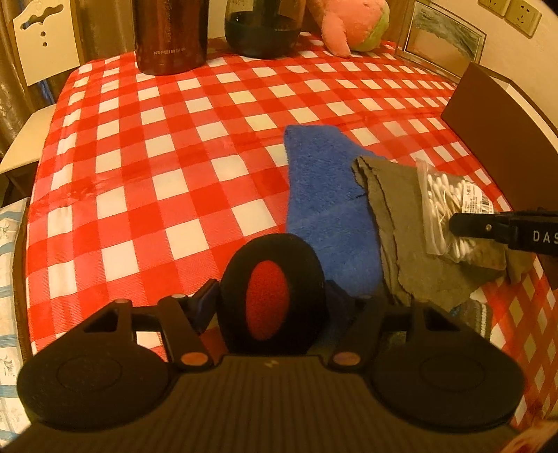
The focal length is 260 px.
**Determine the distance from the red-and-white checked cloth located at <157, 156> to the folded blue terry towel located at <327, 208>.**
Approx. 160 mm.

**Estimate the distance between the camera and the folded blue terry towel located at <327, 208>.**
Approx. 186 mm.

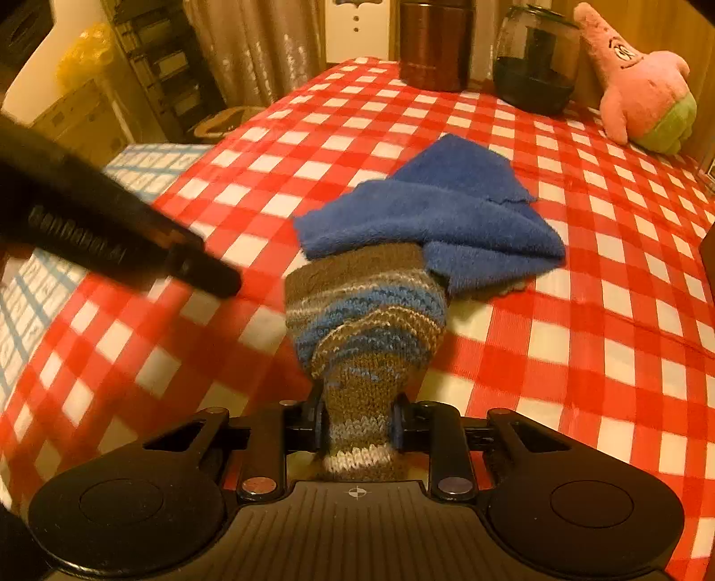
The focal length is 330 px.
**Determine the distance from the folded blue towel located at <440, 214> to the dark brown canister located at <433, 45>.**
Approx. 341 mm.

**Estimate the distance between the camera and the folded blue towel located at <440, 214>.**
Approx. 203 mm.

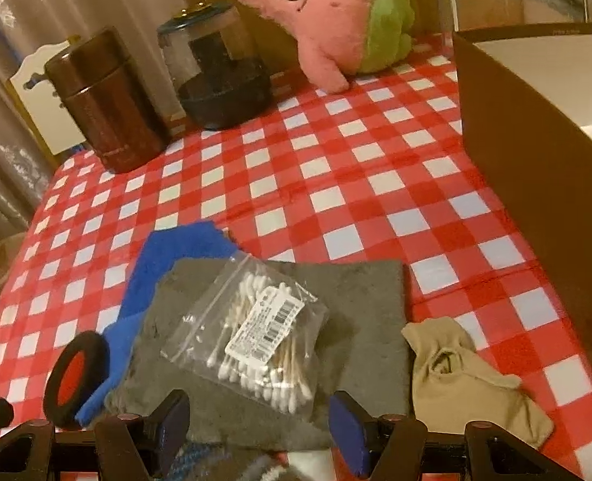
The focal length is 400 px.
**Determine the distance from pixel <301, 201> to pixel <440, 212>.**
Approx. 124 mm.

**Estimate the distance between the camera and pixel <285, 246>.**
Approx. 331 mm.

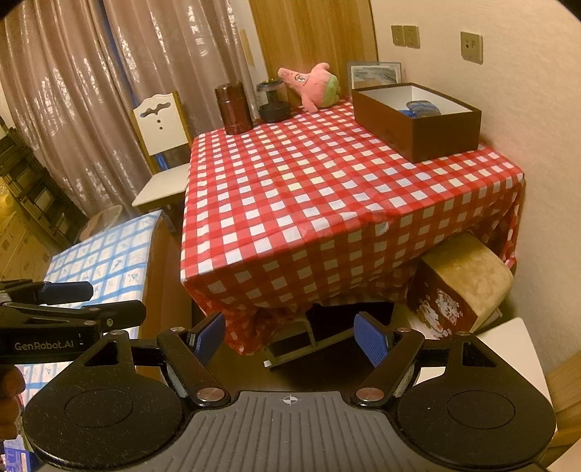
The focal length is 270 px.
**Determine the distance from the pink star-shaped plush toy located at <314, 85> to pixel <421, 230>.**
Approx. 704 mm.

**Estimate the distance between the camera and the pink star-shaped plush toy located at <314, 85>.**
Approx. 877 mm.

